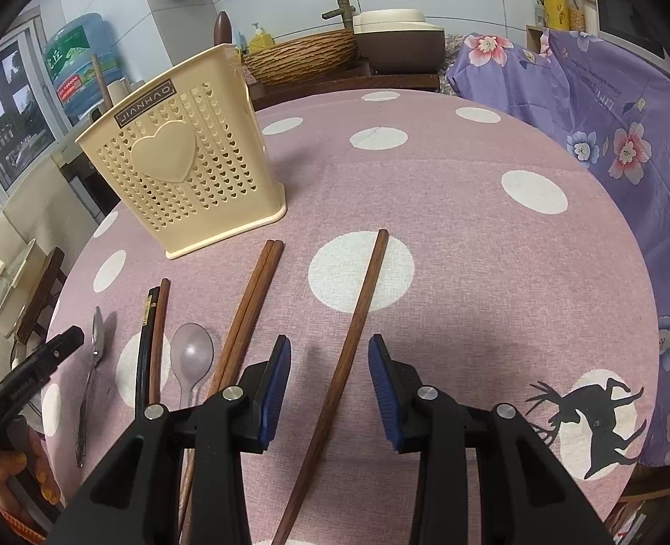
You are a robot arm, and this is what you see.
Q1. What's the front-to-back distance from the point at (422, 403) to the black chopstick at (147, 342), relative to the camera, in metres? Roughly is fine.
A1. The distance from the camera to the black chopstick at (147, 342) exceeds that to the point at (422, 403) by 0.10 meters.

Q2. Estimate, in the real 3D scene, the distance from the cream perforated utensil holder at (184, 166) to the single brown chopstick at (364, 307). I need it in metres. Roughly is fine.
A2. Going straight from the cream perforated utensil holder at (184, 166) to the single brown chopstick at (364, 307) covers 0.17 meters.

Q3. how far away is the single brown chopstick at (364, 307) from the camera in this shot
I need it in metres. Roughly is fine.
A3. The z-distance from the camera to the single brown chopstick at (364, 307) is 0.16 meters.

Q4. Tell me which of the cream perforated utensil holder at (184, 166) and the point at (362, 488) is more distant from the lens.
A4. Of the two, the cream perforated utensil holder at (184, 166) and the point at (362, 488), the farther is the cream perforated utensil holder at (184, 166).

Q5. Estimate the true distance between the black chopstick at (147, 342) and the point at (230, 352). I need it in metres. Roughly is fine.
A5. The real-world distance between the black chopstick at (147, 342) and the point at (230, 352) is approximately 0.08 meters.

